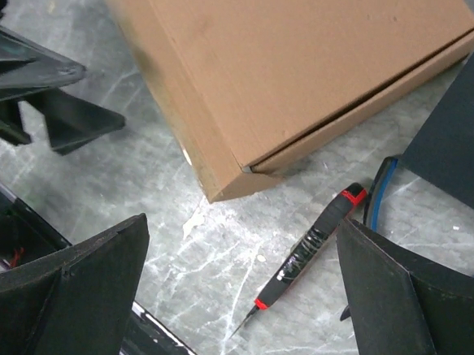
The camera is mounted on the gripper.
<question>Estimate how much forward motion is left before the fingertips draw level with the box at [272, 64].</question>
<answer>5.9 in</answer>
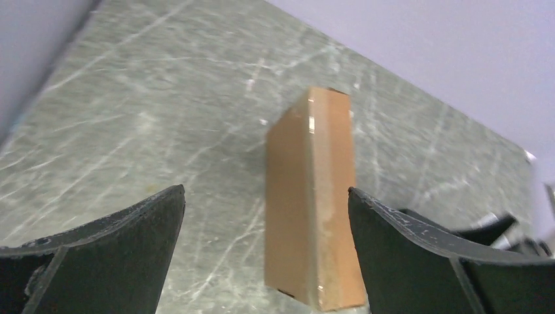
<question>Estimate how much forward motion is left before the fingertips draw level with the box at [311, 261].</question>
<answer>1.1 in</answer>
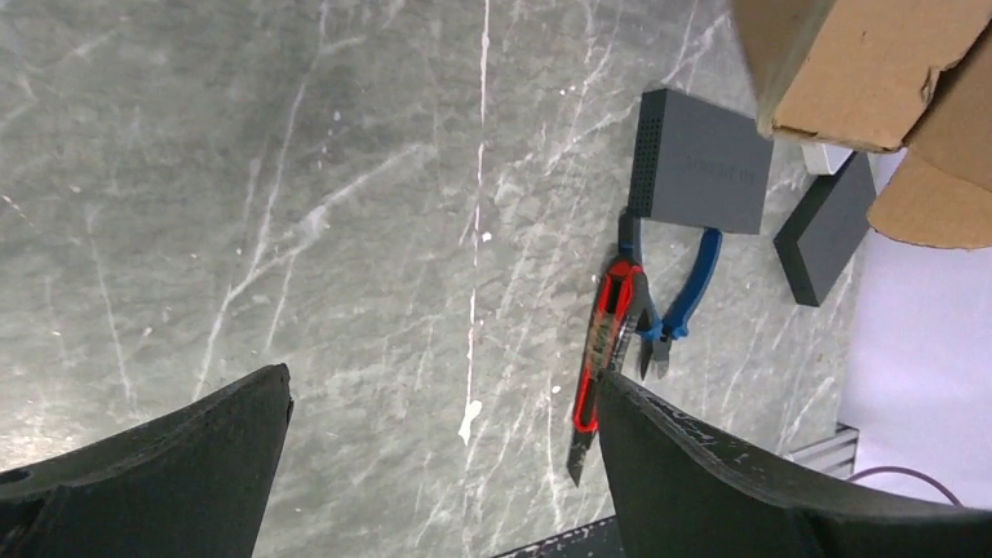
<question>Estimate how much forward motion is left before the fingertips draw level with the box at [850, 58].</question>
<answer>6.0 in</answer>
